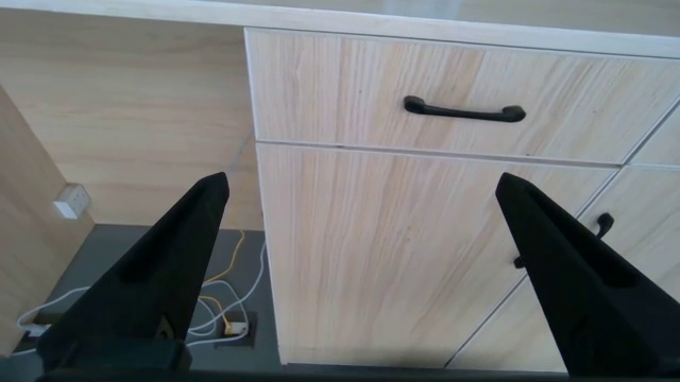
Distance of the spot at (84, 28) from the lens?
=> about 843mm
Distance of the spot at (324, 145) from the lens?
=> about 381mm
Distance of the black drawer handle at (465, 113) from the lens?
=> about 330mm
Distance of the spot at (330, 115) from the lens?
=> about 352mm
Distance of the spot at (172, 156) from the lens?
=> about 1135mm
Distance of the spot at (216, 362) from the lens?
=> about 1075mm
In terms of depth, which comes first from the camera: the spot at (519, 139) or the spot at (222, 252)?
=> the spot at (519, 139)
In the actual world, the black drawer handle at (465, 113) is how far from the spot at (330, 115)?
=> about 128mm
